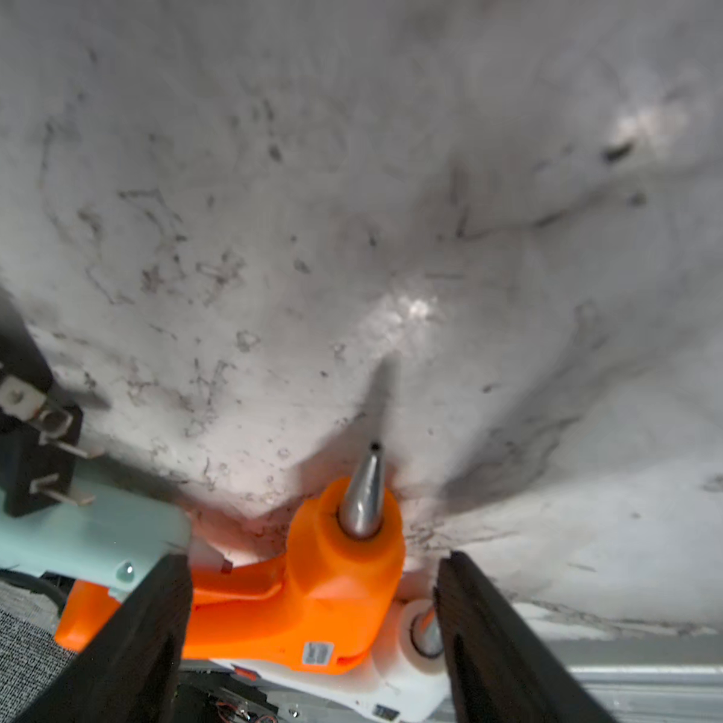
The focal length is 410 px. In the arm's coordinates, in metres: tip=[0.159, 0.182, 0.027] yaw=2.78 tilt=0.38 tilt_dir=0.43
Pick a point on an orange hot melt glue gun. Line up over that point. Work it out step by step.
Orange hot melt glue gun: pixel (298, 611)
Going straight down, the gripper lands at: (317, 582)
Gap right in the image ≈ -0.005 m
Gap up in the image ≈ -0.015 m
Image right, in the arm's axes = (cos(yaw), sin(yaw)) = (cos(2.78), sin(2.78)) = (-0.935, 0.354)
Image up, in the arm's axes = (-sin(yaw), cos(yaw)) = (-0.354, -0.935)
Move = gap right × image right + gap up × image up = -0.005 × (-0.935, 0.354) + (-0.015) × (-0.354, -0.935) = (0.010, 0.012) m
Goal = tip + move = (0.159, 0.182) + (0.010, 0.012) = (0.169, 0.194) m
Distance to move = √(0.010² + 0.012²) = 0.016 m
Lined up already (within 0.02 m)? 0.016 < 0.02, so yes
